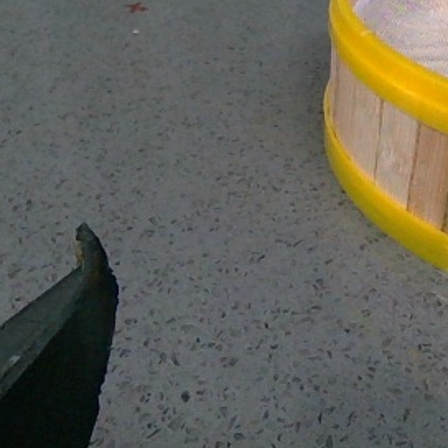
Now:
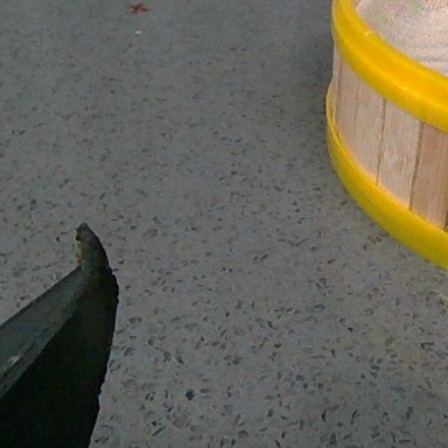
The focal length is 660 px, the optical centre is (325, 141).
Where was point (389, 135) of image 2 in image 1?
[386, 135]
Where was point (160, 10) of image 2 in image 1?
[158, 9]
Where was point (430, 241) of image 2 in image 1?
[428, 241]
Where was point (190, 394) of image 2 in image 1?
[185, 396]
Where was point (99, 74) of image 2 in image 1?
[96, 74]
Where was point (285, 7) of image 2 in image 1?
[283, 6]
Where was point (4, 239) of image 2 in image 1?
out of view
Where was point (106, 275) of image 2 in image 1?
on the gripper
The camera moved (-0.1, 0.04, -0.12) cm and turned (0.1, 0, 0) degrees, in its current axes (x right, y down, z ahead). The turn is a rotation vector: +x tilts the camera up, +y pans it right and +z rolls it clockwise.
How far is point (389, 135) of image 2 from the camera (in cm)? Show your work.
Match in image 1: (386, 135)
Lens distortion: small
With the camera's turn undone = (386, 135) rotated by (-0.1, 0, 0) degrees = (386, 136)
Shift in x = 386 - 389 = -3 px, too small to triangulate
Depth ~ 22.5 cm
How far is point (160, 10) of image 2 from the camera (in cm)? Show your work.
Match in image 1: (158, 9)
Lens distortion: small
With the camera's turn undone = (158, 9) rotated by (-0.1, 0, 0) degrees = (158, 10)
Shift in x = 158 - 160 = -2 px, too small to triangulate
Depth ~ 41.7 cm
